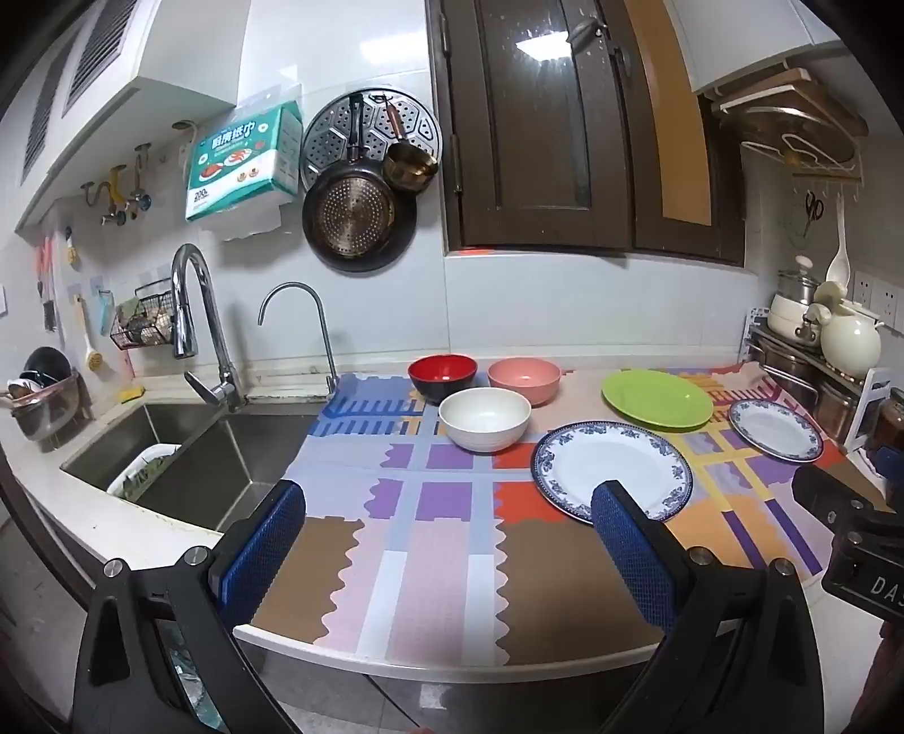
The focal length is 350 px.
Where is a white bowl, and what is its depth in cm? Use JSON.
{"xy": [485, 419], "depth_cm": 49.7}
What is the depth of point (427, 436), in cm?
49.2
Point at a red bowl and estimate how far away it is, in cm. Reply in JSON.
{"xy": [447, 368], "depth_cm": 61.2}
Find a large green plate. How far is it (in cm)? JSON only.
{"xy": [657, 398], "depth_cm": 52.7}
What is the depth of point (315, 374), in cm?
68.7
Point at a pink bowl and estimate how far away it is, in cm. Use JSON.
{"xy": [529, 375], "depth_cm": 59.8}
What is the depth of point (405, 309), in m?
0.637
